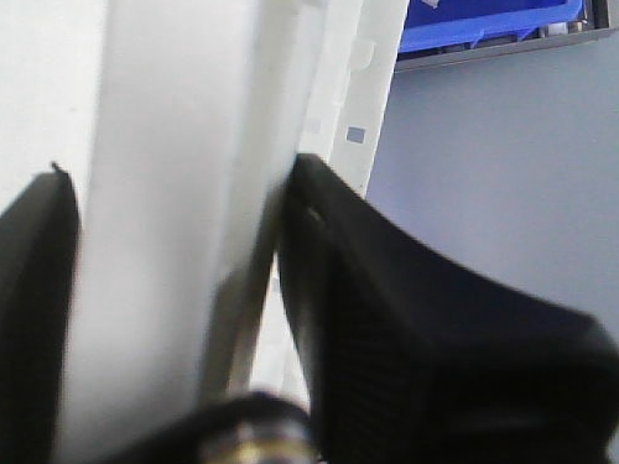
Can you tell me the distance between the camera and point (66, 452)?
0.082 metres

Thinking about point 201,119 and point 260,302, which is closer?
point 201,119

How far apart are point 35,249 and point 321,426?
0.162 feet

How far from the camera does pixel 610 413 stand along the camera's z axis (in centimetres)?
6.2

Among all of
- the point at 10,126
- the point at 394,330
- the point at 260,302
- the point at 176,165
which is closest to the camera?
the point at 394,330

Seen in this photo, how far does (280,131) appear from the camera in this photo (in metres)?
0.098

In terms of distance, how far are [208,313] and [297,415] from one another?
0.028 metres

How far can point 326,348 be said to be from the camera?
0.093 meters

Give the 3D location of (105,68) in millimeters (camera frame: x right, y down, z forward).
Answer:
(-27, -22, 84)

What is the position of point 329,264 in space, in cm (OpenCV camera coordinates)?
(0.3, 0.5, 8.9)

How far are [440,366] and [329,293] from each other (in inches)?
1.37

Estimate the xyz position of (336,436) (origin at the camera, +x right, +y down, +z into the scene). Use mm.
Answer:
(4, 30, 89)

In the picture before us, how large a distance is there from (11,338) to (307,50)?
62mm

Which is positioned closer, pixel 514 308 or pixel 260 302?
pixel 514 308

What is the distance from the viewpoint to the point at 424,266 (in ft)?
0.260

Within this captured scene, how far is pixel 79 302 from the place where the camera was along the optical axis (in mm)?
86

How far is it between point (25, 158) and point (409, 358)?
0.330 m

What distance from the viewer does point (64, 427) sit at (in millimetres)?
83

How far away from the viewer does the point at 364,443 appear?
7.6 cm

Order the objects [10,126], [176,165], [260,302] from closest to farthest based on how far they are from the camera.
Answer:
[176,165] → [260,302] → [10,126]

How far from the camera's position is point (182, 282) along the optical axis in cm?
8.6

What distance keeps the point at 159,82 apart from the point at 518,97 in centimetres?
95.9

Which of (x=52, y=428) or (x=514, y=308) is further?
(x=52, y=428)
